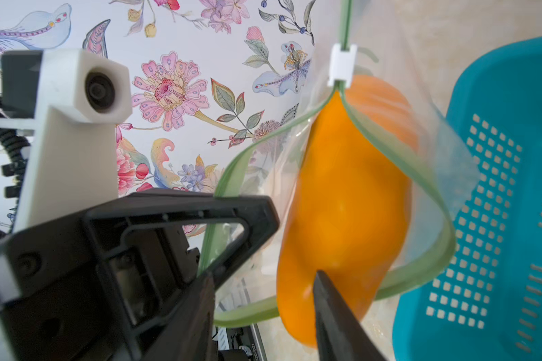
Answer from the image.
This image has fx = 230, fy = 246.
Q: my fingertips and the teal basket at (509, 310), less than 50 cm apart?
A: Yes
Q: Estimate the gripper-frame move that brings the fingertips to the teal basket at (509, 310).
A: 21.6 cm to the right, 11.8 cm down and 6.5 cm forward
